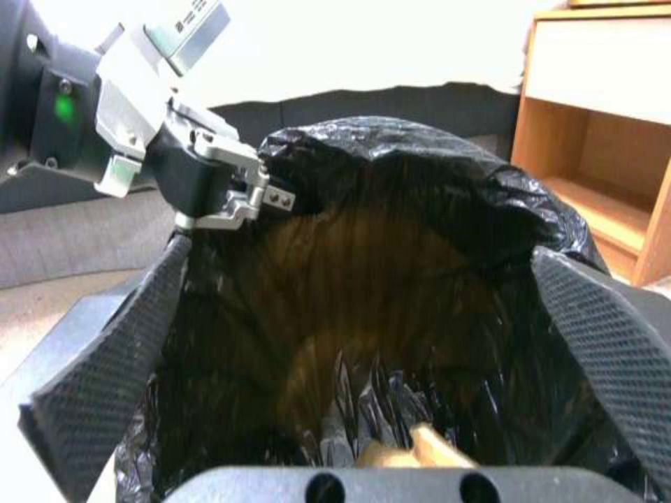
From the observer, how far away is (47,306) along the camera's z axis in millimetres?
799

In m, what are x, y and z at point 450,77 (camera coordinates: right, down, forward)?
(0.296, -0.339, 0.873)

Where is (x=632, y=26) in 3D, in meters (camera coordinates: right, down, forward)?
(0.615, -0.351, 0.694)

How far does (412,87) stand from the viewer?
2.894ft

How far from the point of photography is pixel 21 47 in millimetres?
140

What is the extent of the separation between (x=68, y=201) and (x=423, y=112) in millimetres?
884

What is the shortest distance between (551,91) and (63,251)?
4.198 ft

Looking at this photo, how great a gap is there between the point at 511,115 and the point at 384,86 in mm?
472

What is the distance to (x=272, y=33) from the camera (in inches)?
27.13

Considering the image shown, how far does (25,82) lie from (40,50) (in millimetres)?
12

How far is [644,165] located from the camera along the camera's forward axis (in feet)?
3.082

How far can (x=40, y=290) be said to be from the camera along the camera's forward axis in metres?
0.840

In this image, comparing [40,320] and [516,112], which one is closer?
[40,320]

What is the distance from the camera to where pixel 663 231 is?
0.732 metres

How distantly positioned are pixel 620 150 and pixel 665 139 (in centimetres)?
10.8

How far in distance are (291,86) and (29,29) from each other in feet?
2.135

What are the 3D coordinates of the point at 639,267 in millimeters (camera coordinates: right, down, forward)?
(689, 26, 759)

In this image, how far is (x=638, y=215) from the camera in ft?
2.829

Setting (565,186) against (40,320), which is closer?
(40,320)

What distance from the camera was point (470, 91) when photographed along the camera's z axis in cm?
95.3

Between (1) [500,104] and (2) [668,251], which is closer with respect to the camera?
(2) [668,251]
